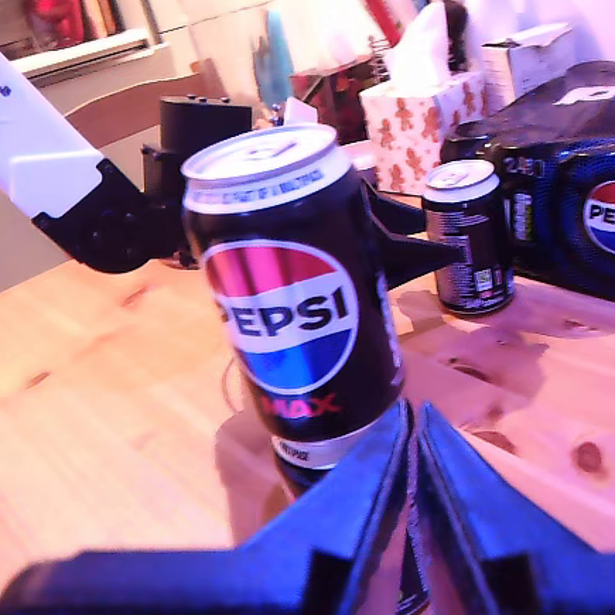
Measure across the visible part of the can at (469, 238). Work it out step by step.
Actual size: about 12.2 cm
Endpoints: (457, 161), (481, 313)
Size in pixels = sqrt((481 - 457)^2 + (313 - 161)^2) = 154 px
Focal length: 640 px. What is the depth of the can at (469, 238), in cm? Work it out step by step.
Distance = focal length * actual size / size in pixels = 640 * 12.2 / 154 = 50.7 cm
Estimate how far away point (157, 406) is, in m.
0.504
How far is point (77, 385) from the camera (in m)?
0.555
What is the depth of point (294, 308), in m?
0.218
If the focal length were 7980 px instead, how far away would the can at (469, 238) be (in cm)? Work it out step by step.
Distance = focal length * actual size / size in pixels = 7980 * 12.2 / 154 = 632.2 cm
